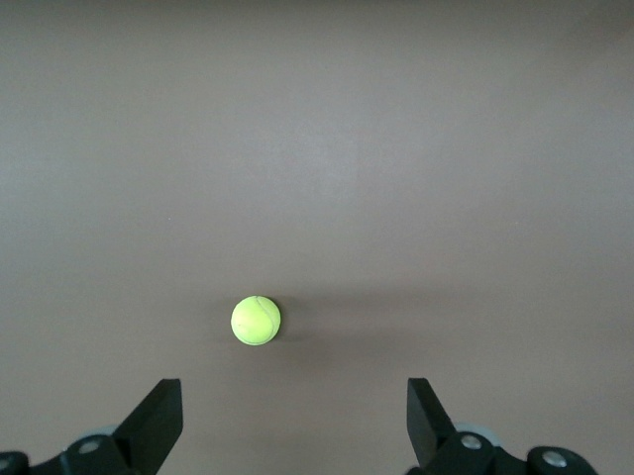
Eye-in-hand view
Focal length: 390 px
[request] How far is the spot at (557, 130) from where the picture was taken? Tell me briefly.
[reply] Looks like 50.5 centimetres.
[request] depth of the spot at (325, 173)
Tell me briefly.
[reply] Looks like 52.1 centimetres.
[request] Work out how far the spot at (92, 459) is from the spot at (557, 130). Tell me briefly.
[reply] They're about 58.8 centimetres apart.
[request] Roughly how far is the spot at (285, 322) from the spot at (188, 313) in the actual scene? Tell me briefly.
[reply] That's roughly 14.0 centimetres.
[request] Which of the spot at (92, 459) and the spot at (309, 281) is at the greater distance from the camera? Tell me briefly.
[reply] The spot at (309, 281) is farther.
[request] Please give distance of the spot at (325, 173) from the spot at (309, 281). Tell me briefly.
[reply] It's about 15.1 centimetres.
